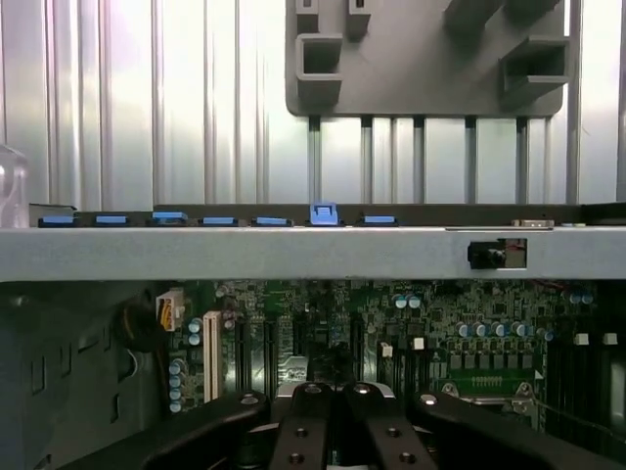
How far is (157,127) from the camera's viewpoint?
0.29m

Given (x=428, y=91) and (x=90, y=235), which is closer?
(x=90, y=235)

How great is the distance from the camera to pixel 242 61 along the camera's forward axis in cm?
29.0

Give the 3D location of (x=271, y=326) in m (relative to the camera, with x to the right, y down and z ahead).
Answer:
(-0.029, 0.062, 0.275)

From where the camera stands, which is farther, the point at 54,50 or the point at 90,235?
the point at 54,50

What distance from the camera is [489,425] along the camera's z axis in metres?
0.09

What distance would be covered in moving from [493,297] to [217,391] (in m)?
0.21

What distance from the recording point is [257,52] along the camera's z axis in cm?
28.9

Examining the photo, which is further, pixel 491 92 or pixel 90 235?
pixel 491 92

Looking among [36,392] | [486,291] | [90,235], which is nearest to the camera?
[90,235]

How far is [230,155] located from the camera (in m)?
0.29

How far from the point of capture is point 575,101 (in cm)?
29.4

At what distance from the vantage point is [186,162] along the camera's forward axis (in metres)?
0.29

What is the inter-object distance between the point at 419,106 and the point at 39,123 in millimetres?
286

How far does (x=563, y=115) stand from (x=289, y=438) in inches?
12.68

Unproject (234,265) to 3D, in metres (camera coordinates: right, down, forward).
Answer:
(-0.025, 0.008, 0.124)

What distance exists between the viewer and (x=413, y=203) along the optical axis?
294mm

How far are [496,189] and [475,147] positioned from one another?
0.04 meters

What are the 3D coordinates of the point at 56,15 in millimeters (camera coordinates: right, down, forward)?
(-191, -168, 285)

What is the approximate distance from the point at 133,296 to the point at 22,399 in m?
0.10

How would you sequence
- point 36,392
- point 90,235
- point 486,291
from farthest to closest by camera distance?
point 486,291
point 36,392
point 90,235

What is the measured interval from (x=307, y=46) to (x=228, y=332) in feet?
0.66

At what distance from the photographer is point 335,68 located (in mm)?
274
